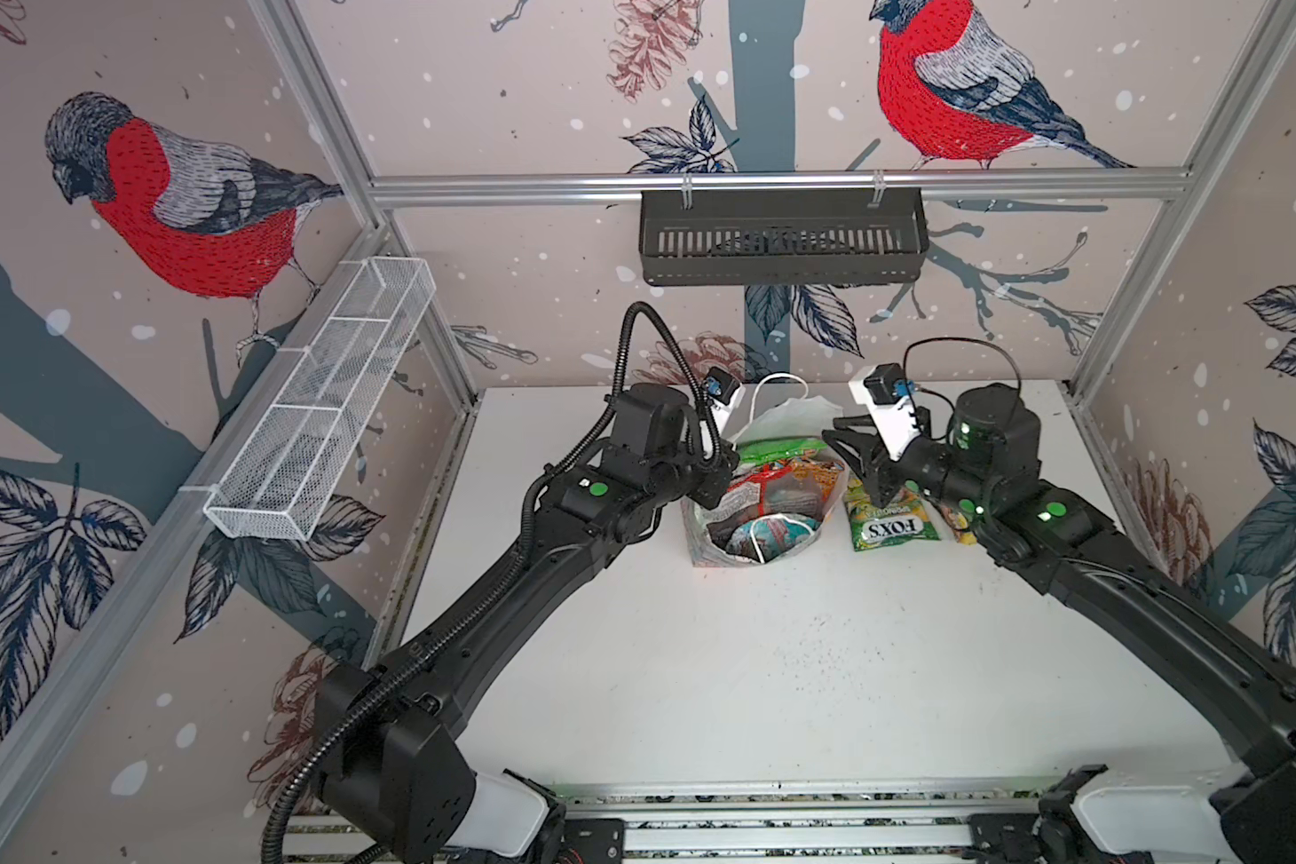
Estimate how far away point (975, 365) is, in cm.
123.6
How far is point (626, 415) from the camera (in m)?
0.589
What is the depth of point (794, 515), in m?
0.926
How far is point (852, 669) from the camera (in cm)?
89.4
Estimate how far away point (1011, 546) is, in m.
0.541
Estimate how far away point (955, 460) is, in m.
0.592
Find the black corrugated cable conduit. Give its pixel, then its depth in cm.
(608, 408), 60.0 cm
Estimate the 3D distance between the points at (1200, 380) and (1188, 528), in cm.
22.5
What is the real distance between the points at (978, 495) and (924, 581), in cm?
42.4
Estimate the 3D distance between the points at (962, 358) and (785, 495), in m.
0.535
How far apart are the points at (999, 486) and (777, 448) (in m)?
0.352
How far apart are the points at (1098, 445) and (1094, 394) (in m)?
0.106
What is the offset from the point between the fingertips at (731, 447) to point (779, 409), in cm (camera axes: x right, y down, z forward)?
6.1, -4.8, 1.9
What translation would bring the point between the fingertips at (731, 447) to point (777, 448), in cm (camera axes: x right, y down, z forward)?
5.9, 0.1, 5.7
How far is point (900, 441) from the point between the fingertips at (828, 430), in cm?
10.6
